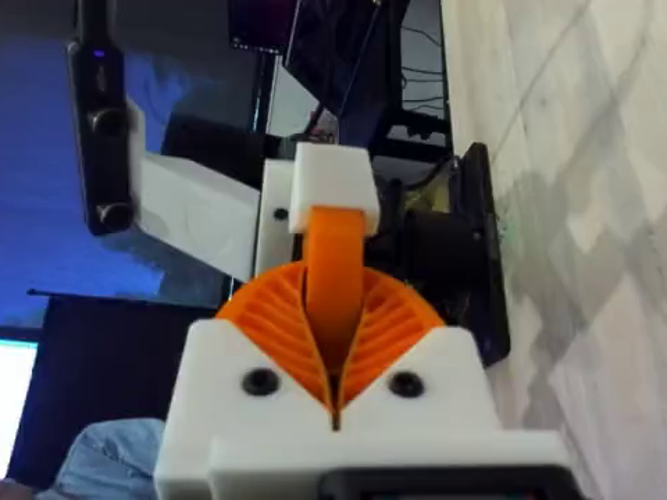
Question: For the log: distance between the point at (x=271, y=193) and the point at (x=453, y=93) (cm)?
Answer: My estimate is 38.8 cm.

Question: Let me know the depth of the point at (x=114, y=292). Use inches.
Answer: That's 95.3 in.

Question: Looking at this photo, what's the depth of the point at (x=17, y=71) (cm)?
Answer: Somewhere near 255.2 cm.

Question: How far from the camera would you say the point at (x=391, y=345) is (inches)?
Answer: Roughly 6.3 in from the viewpoint.

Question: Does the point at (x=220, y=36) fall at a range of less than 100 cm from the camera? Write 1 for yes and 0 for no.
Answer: 0

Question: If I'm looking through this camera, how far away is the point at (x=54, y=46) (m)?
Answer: 2.615 m, roughly.

